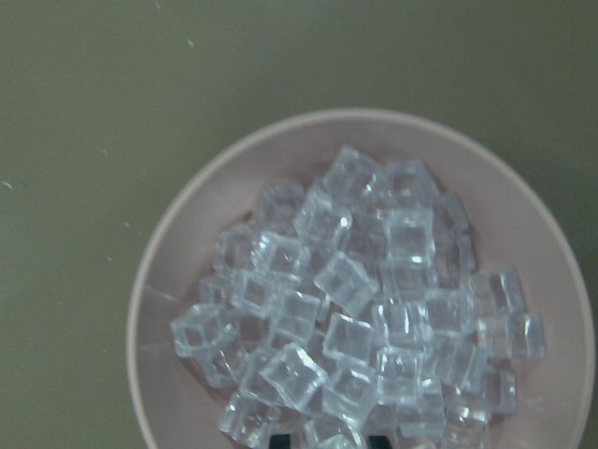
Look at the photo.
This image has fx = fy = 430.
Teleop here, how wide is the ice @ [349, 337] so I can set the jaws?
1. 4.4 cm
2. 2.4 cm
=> 2. 2.4 cm
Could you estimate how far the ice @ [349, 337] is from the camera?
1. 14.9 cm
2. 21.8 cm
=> 2. 21.8 cm
